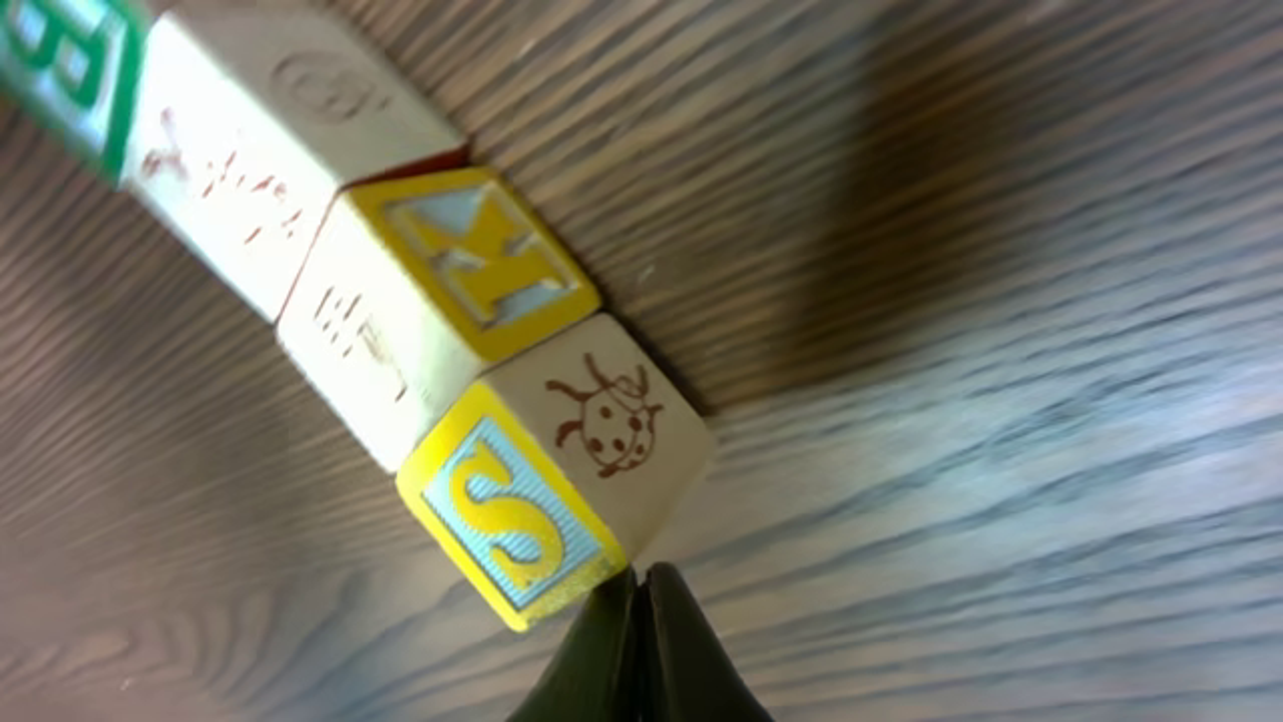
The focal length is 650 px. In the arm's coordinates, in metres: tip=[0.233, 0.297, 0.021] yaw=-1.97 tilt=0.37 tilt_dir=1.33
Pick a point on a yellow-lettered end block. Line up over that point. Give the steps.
Yellow-lettered end block: pixel (502, 277)
Going straight down, the gripper lands at: (695, 474)
Gap right in the image ≈ -0.027 m
Gap up in the image ≈ 0.039 m
Image right, in the arm's axes = (cos(yaw), sin(yaw)) = (cos(-1.97), sin(-1.97)) = (-0.389, -0.921)
Image up, in the arm's axes = (-sin(yaw), cos(yaw)) = (0.921, -0.389)
Move = gap right · image right + gap up · image up = -0.027 · (-0.389, -0.921) + 0.039 · (0.921, -0.389) = (0.046, 0.010) m
Target = tip + move = (0.233, 0.297) + (0.046, 0.010) = (0.279, 0.307) m
Distance to move = √(0.046² + 0.010²) = 0.047 m
Lined up already (within 0.02 m)? 0.047 ≥ 0.02, so no
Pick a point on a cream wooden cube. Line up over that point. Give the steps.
Cream wooden cube: pixel (554, 468)
Going straight down, the gripper lands at: (695, 474)
Gap right in the image ≈ -0.011 m
Gap up in the image ≈ 0.020 m
Image right, in the arm's axes = (cos(yaw), sin(yaw)) = (cos(-1.97), sin(-1.97)) = (-0.389, -0.921)
Image up, in the arm's axes = (-sin(yaw), cos(yaw)) = (0.921, -0.389)
Move = gap right · image right + gap up · image up = -0.011 · (-0.389, -0.921) + 0.020 · (0.921, -0.389) = (0.023, 0.002) m
Target = tip + move = (0.233, 0.297) + (0.023, 0.002) = (0.256, 0.299) m
Distance to move = √(0.023² + 0.002²) = 0.023 m
Lined up already (within 0.02 m)? 0.023 ≥ 0.02, so no
